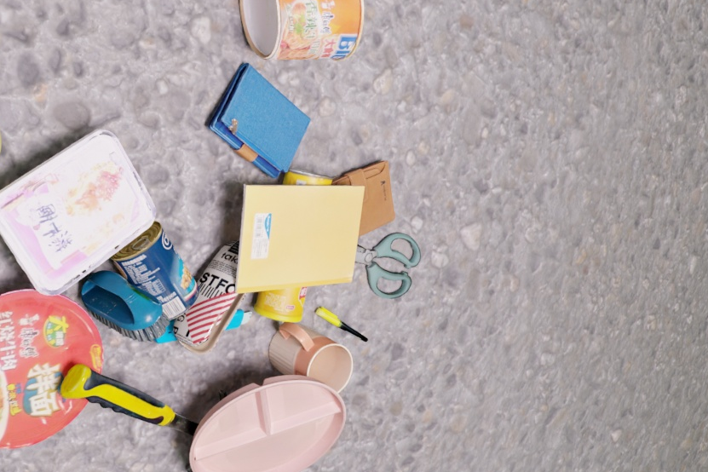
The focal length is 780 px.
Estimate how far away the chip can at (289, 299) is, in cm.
111.5
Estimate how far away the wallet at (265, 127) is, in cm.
105.9
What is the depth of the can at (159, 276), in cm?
99.6
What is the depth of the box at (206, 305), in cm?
106.6
